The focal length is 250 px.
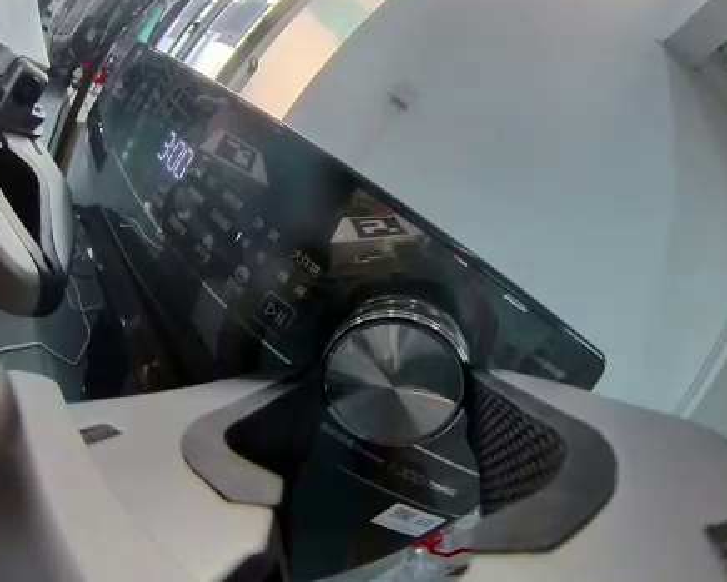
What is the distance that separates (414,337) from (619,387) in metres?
1.26

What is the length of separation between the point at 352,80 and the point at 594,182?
1006 mm

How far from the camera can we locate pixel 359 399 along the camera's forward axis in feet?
0.37

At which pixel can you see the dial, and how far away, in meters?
[394, 377], 0.112 meters

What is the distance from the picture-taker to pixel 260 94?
48.70 inches

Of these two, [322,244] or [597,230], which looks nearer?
[322,244]

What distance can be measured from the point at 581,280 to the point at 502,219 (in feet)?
1.23

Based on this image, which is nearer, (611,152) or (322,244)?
(322,244)

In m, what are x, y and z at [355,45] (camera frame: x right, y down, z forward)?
(-0.068, -0.988, 0.745)

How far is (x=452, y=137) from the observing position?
0.73m

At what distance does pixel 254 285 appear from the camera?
0.466 ft

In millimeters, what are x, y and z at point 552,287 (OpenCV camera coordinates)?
(654, 10, 738)

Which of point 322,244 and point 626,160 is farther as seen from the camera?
point 626,160

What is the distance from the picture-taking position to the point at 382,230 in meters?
0.12

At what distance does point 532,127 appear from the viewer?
25.24 inches

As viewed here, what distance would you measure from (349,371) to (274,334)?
5.4cm

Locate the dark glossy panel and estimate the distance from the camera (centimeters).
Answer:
(227, 214), 14.0 centimeters

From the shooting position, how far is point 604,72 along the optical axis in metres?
0.48

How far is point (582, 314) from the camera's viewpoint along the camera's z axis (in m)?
0.72
